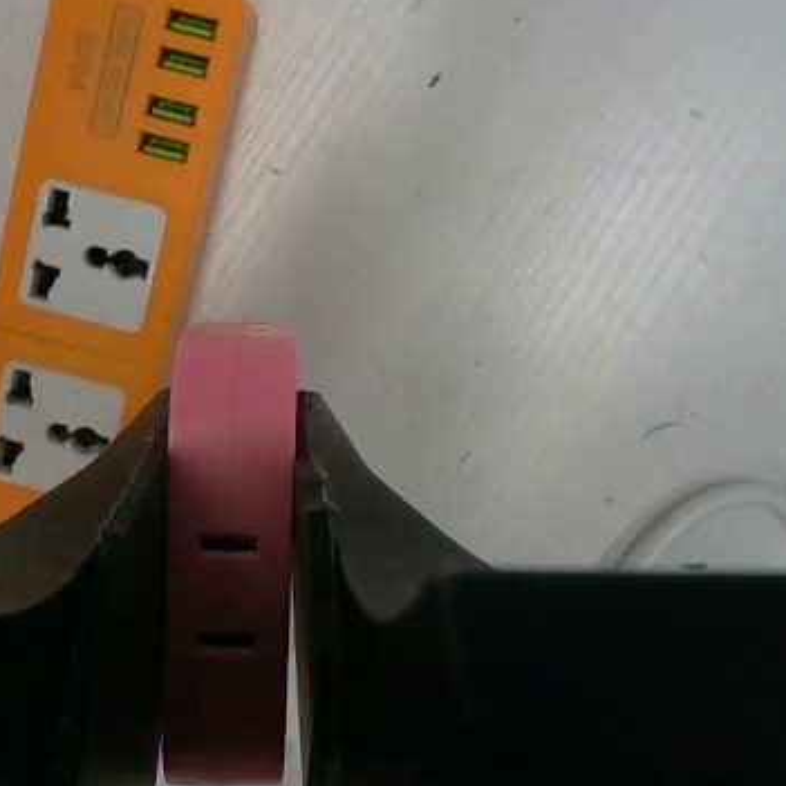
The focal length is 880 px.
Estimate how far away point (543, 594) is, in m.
0.033
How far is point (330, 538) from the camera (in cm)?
8.6
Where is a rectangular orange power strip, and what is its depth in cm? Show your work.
Position in the image: (151, 30)
Opposite edges: (7, 222), (198, 261)
Size in pixels = √((198 − 7)² + (261 − 222)²) = 195 px
Physical size ≈ 5.0 cm
Depth = focal length × physical size ÷ size in pixels = 880 × 5.0 ÷ 195 = 22.6 cm
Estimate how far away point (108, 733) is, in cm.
6.7
